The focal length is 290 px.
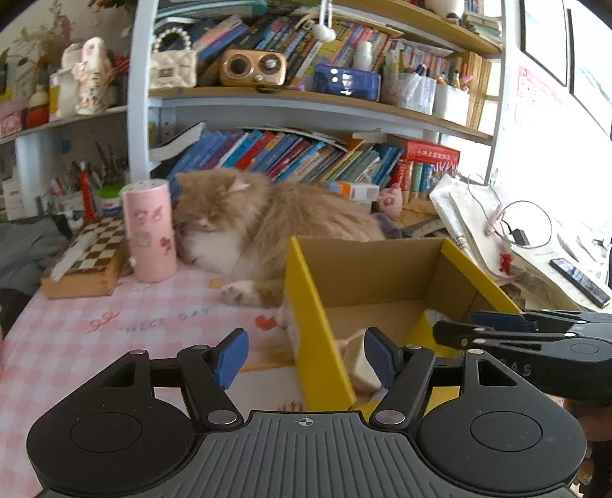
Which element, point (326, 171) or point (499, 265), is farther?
point (326, 171)

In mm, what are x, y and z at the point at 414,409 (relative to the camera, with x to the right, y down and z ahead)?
(27, 37, 62)

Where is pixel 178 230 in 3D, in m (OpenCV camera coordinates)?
(-0.238, -0.061, 0.487)

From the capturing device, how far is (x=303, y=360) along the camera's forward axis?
28.0cm

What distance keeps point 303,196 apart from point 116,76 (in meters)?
0.543

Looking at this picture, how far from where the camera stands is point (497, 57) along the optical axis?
53.5cm

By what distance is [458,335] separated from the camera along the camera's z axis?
16.3 centimetres

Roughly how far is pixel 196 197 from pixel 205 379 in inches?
17.26

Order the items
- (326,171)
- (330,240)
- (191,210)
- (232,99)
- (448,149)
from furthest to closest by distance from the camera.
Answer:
(448,149) > (326,171) > (232,99) > (191,210) > (330,240)

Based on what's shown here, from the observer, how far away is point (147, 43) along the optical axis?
0.361 metres

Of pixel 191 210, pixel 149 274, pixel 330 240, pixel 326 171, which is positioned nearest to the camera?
pixel 330 240

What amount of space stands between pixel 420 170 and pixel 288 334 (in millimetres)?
656

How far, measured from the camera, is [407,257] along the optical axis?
37.8 cm

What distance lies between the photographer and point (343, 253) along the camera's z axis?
13.72 inches

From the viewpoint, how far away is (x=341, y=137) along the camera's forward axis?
29.63 inches

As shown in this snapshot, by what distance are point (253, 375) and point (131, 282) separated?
0.285 metres

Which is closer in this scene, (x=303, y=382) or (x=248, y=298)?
(x=303, y=382)

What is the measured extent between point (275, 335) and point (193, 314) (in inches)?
4.88

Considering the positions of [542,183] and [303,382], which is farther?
[542,183]

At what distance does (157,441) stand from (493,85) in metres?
1.003

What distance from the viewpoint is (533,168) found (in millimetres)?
1081

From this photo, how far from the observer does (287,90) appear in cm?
50.7

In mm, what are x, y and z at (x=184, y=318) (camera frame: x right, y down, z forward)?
(-173, 77, 370)
